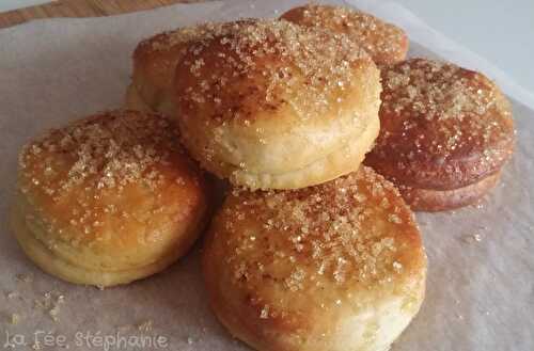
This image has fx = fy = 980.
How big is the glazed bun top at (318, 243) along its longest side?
Roughly 7.2cm at its longest.
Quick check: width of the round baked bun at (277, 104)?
7.1cm
